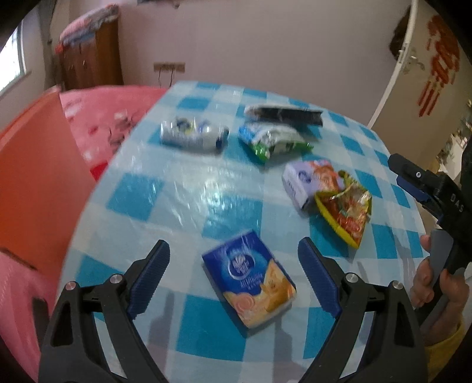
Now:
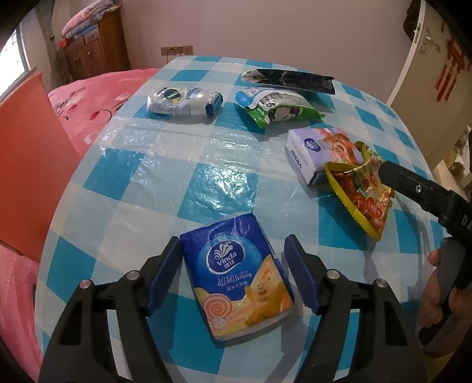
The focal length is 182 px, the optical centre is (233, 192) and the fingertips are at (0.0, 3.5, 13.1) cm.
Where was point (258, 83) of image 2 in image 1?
[258, 118]
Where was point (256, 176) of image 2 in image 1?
[261, 202]
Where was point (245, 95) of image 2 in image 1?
[248, 130]
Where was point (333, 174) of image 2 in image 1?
[320, 199]
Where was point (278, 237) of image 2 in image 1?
[281, 250]
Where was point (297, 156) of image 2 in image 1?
[292, 185]
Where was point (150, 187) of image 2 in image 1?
[174, 211]
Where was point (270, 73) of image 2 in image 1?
[269, 109]
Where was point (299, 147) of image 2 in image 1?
[294, 178]
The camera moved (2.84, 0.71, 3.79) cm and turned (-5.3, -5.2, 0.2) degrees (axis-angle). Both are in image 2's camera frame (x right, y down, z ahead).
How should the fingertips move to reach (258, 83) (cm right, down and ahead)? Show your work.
Same point in image 1: (258, 118)
Lens distortion: significant, but it mostly cancels in the depth
With the camera's turn undone = (258, 118) rotated by (5.3, 5.2, -0.2) degrees = (276, 96)
Parallax in x = 276 − 258 = 18 px
Pixels from centre = 276 − 233 = 43 px
Depth = (focal length × move right − pixels from centre × move ahead) ÷ parallax = (182 × 2.84 − 43 × 3.79) ÷ 18 = (516.88 − 162.97) ÷ 18 = 353.91 ÷ 18 = 19.7 cm
Right of the camera ≈ 3.2 cm
Down from the camera ≈ -13.8 cm
Offset = (right, down, depth) − fingertips = (3.2, -13.8, 19.7) − (0.0, 3.5, 13.1) = (3.2, -17.3, 6.6) cm
Between the fingers? no
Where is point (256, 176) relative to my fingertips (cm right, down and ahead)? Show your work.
Same point in image 1: (261, 202)
Lens distortion: small
With the camera's turn undone = (261, 202) rotated by (5.3, 5.2, -0.2) degrees = (278, 185)
Parallax in x = 278 − 256 = 22 px
Pixels from centre = 278 − 233 = 45 px
Depth = (focal length × move right − pixels from centre × move ahead) ÷ parallax = (182 × 2.84 − 45 × 3.79) ÷ 22 = (516.88 − 170.55) ÷ 22 = 346.33 ÷ 22 = 15.7 cm
Right of the camera = (x − centre x) × depth ÷ focal length = (256 − 233) × 15.7 ÷ 182 = 2.0 cm
Down from the camera = (y − centre y) × depth ÷ focal length = (176 − 192) × 15.7 ÷ 182 = -1.4 cm
Offset = (right, down, depth) − fingertips = (2.0, -1.4, 15.7) − (0.0, 3.5, 13.1) = (2.0, -4.9, 2.6) cm
Between the fingers? no
